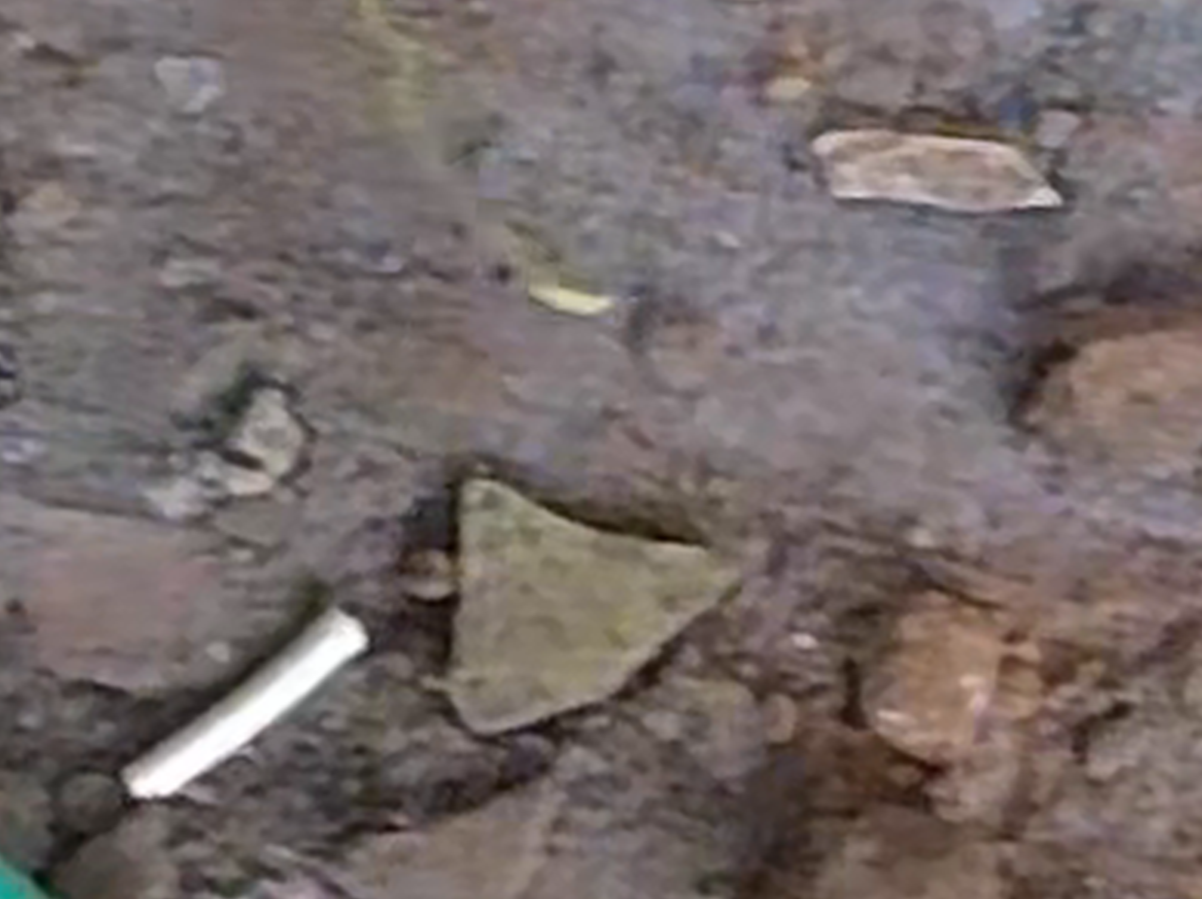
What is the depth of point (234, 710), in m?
0.54
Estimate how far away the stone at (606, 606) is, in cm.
55.8
